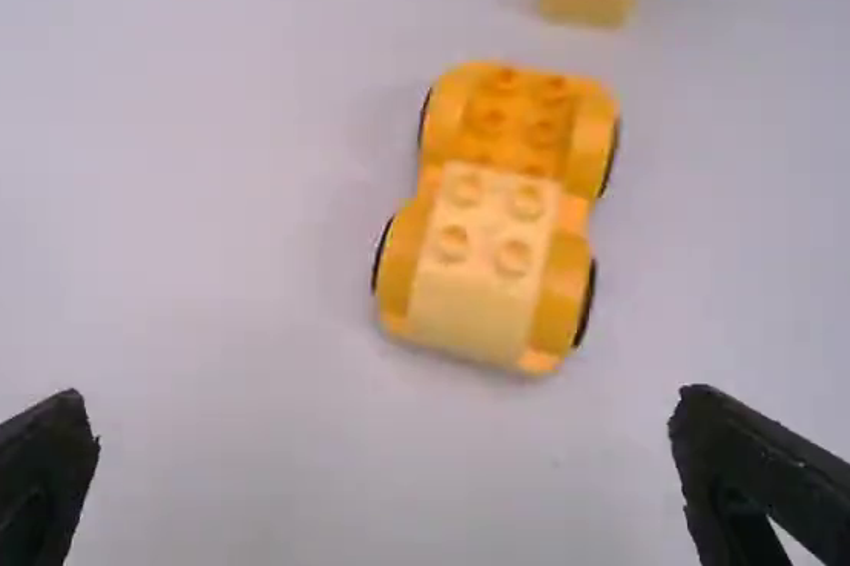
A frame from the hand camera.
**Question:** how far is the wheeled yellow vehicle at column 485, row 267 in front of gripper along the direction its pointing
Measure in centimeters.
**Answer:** Estimated 6.2 cm.

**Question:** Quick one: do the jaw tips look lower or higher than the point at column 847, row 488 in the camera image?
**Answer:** In the camera image, the jaw tips appear higher than the point at column 847, row 488.

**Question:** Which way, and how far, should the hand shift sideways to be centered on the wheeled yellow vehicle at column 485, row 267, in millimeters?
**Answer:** About 26 mm right.

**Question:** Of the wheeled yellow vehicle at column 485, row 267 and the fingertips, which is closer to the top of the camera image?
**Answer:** The wheeled yellow vehicle at column 485, row 267 is closer to the top edge than the fingertips.

